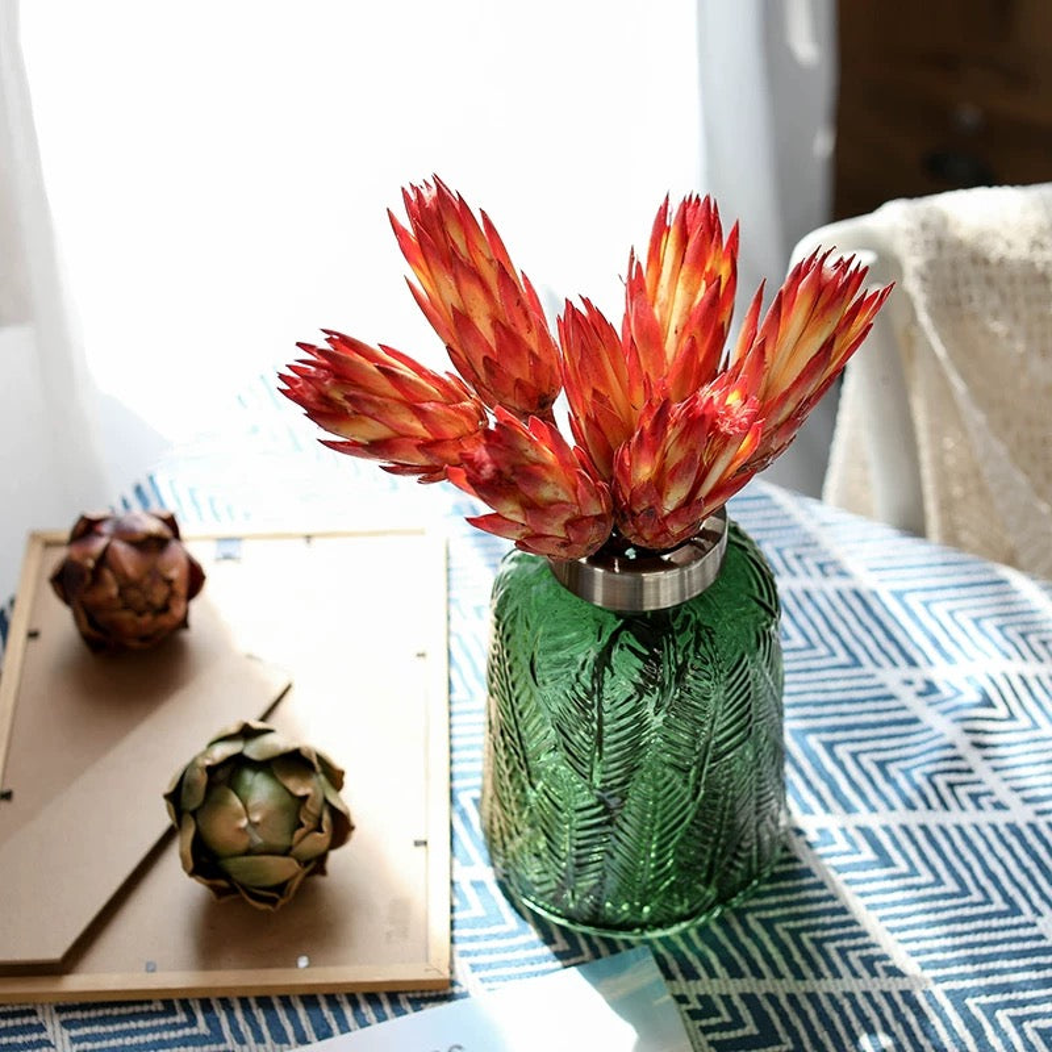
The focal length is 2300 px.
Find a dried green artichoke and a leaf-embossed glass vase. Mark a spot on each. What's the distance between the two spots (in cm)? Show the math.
Dried green artichoke: pixel (257, 814), depth ≈ 109.5 cm
Leaf-embossed glass vase: pixel (635, 733), depth ≈ 105.6 cm
Offset across the image ≈ 18.3 cm
Depth offset = 109.5 - 105.6 = 3.9 cm
Distance = sqrt(offset across the image^2 + depth offset^2) = sqrt(18.3^2 + 3.9^2) = 18.7 cm
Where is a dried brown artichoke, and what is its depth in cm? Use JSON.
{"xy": [128, 579], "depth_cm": 122.9}
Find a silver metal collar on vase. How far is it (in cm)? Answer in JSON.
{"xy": [648, 572], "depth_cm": 101.4}
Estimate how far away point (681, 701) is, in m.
1.051
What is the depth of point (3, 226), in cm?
145.1
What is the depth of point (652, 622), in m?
1.045
